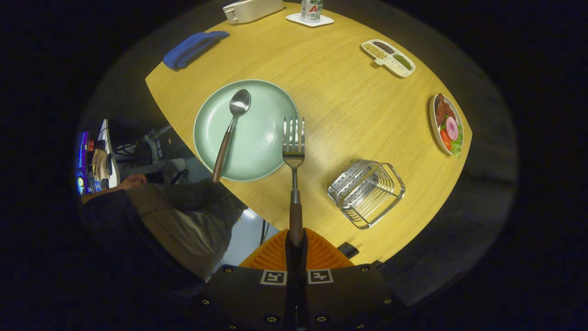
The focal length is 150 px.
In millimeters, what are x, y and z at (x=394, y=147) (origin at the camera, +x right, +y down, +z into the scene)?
(214, -61, 280)

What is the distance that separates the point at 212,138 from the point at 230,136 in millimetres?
51

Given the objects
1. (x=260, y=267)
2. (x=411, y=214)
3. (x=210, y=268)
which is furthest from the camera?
(x=411, y=214)

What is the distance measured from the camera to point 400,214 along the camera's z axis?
30.7cm

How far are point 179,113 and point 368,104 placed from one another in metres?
0.438

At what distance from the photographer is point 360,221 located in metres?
0.304

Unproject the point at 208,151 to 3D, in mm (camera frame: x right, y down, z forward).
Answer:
(-175, -44, 257)

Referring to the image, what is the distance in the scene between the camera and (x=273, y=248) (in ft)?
0.333

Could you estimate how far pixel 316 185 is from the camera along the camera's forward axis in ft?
0.961

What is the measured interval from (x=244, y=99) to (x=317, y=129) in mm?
158

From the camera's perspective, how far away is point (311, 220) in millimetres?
308

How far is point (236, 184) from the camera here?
29.0 cm

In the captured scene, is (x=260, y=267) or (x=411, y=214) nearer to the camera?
(x=260, y=267)

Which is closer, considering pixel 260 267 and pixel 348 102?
pixel 260 267

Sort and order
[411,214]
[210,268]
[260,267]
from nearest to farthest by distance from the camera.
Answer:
1. [260,267]
2. [210,268]
3. [411,214]

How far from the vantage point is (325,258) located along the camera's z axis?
87mm

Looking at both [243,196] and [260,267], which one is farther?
[243,196]

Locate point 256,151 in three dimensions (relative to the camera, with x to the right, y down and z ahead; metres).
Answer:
(-0.077, -0.043, 0.270)

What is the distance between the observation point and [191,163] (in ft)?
3.268

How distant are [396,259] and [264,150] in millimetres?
556

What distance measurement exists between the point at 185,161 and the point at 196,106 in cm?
101.6

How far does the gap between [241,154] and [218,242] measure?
0.280m

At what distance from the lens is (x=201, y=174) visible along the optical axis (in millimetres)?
1010
